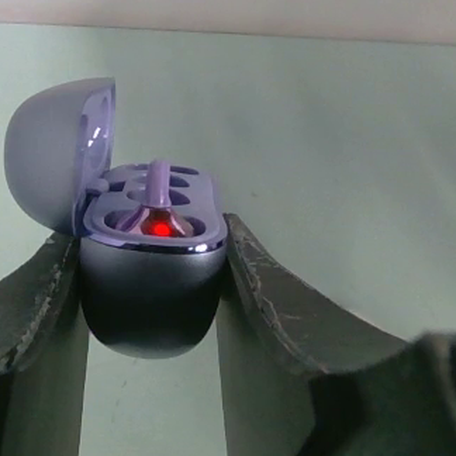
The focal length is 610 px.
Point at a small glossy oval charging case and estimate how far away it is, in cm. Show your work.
Pixel: (141, 211)
Edges: (55, 88), (200, 339)
Size in the image = sqrt((200 - 55)**2 + (339 - 88)**2) = 290 px
Physical size ~ 5.5 cm
Distance from the camera = focal length * physical size / size in the image = 610 * 5.5 / 290 = 11.6 cm
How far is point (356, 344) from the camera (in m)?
0.07
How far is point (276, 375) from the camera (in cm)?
7.1
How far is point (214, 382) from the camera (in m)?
0.47
